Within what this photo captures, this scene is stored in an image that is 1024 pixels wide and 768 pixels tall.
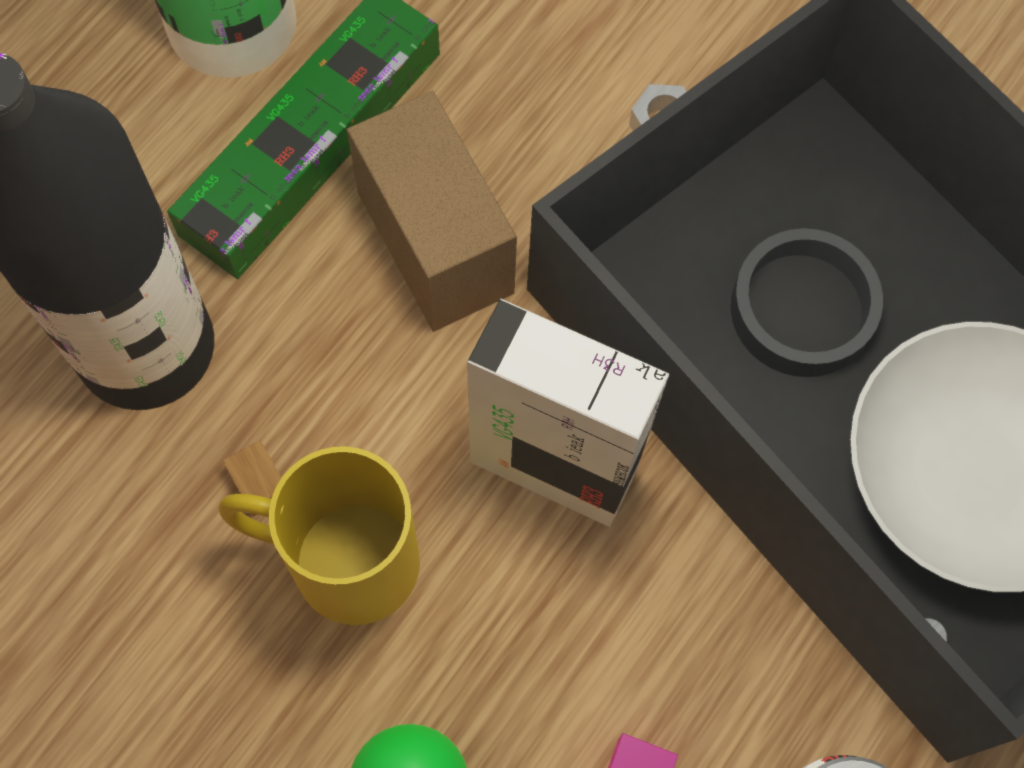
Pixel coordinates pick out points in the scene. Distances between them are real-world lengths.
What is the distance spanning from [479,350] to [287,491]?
5.48 inches

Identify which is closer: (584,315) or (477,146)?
(584,315)

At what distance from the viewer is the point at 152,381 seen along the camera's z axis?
0.886 meters

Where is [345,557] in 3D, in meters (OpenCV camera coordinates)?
(-0.099, 0.103, 0.892)

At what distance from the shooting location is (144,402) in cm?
91.2

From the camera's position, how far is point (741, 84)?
904mm

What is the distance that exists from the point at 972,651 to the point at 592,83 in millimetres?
438

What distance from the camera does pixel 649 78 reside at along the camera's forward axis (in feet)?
3.314

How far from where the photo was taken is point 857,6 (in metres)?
0.925

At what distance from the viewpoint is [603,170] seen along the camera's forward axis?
85.7cm

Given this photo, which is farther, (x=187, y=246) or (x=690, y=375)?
(x=187, y=246)

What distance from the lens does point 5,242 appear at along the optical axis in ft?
2.309

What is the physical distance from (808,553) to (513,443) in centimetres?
17.5

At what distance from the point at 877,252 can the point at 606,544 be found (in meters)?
0.263

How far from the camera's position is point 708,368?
3.074 feet

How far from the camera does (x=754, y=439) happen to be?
79.9 centimetres

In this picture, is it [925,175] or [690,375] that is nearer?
[690,375]

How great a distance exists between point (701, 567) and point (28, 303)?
1.354 feet

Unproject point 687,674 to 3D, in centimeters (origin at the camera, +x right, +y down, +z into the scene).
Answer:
(10.3, 17.0, 87.6)

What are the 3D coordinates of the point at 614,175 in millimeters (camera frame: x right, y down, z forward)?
(60, -122, 877)

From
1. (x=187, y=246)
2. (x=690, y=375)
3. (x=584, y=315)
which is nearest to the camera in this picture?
(x=690, y=375)

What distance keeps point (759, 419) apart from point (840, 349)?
0.214 ft

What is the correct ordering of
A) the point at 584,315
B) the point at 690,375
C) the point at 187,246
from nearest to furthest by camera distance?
the point at 690,375
the point at 584,315
the point at 187,246
